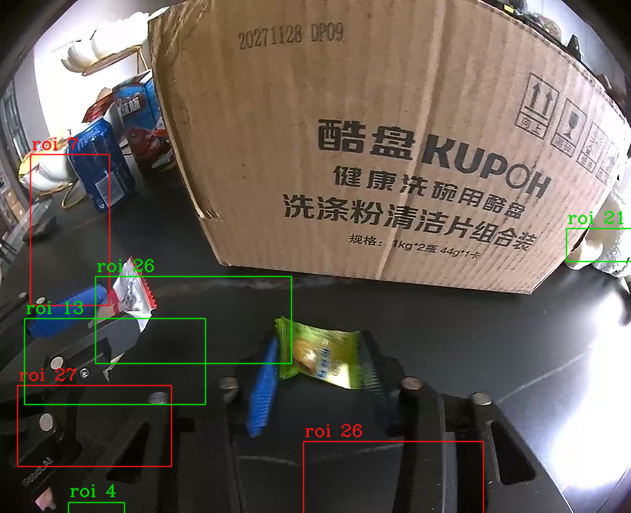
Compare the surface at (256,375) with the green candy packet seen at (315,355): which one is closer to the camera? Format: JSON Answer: {"value": "surface at (256,375)"}
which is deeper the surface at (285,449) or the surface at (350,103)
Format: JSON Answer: {"value": "surface at (285,449)"}
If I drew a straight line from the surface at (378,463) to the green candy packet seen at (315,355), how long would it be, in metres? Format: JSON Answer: {"value_m": 0.066}
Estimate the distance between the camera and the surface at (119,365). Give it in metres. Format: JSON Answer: {"value_m": 0.111}
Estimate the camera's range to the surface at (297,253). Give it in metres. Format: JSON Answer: {"value_m": 0.130}
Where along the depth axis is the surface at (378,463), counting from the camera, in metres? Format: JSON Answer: {"value_m": 0.088}
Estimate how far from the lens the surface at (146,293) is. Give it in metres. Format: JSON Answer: {"value_m": 0.095}
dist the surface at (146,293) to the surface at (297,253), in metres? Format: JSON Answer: {"value_m": 0.082}
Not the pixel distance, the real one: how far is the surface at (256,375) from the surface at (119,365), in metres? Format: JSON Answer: {"value_m": 0.113}
